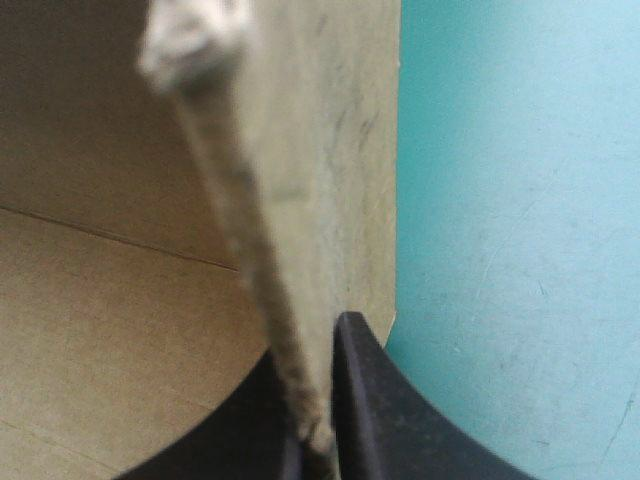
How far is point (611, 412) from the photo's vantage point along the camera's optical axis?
19.8 cm

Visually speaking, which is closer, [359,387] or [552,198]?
[359,387]

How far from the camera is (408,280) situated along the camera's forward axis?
0.834 feet

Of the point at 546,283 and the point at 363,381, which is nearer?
the point at 363,381

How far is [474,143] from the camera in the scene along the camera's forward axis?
0.929ft

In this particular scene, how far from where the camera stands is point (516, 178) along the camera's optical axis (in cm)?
26.3

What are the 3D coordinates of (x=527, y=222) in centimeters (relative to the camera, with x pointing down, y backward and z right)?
(0.3, -24.9, 10.5)

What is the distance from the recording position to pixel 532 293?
231mm

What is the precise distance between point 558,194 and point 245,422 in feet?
0.739

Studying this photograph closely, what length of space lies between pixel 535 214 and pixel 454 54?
0.418 feet

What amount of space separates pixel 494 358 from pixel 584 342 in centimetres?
3.8

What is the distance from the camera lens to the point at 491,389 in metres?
0.216

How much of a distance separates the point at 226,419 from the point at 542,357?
0.600ft

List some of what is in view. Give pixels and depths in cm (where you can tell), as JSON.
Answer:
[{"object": "worktop", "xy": [520, 251], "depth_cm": 24.3}, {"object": "box", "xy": [111, 301]}]

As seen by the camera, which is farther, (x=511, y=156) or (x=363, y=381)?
(x=511, y=156)

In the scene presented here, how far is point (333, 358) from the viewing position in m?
0.104

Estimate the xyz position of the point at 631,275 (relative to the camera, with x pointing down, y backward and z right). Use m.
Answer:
(0.026, -0.221, 0.138)

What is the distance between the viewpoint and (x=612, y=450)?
7.53 inches
